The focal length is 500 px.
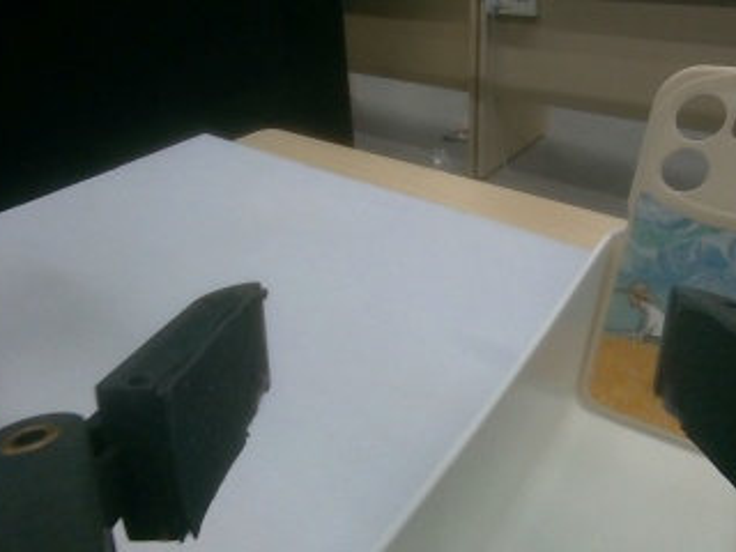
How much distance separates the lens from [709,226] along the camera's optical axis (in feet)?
0.640

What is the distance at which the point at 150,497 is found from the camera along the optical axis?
70 millimetres

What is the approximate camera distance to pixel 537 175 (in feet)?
6.154

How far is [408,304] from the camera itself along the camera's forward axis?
1.158ft

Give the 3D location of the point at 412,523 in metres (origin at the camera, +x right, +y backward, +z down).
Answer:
(0.013, -0.136, 0.068)

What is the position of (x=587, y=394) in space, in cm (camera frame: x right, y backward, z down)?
(11.6, -25.3, 6.2)

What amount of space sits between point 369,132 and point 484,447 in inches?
93.34

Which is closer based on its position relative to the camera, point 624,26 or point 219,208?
point 219,208

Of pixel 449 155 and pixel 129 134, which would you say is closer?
pixel 129 134

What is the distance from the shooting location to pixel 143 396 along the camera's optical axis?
0.065 meters

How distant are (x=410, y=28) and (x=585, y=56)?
0.650m

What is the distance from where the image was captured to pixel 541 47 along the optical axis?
150.9cm

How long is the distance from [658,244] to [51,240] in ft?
1.610

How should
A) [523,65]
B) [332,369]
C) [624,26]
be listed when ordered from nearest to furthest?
[332,369], [624,26], [523,65]

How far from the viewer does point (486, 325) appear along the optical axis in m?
0.326

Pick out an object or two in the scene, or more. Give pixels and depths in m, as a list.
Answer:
- phone case (727, 235): 0.192 m

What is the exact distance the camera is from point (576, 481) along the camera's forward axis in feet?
0.754

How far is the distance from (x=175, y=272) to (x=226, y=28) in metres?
1.174
